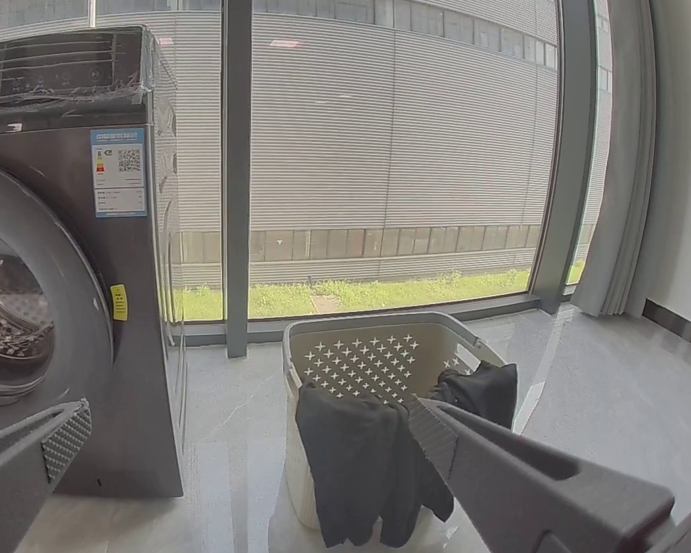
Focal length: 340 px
[INFO] depth at the spot at column 76, row 339 (meters): 0.352
[INFO] depth at the spot at column 381, row 56 (meters): 1.025
[INFO] depth at the spot at column 48, row 233 (meters): 0.287
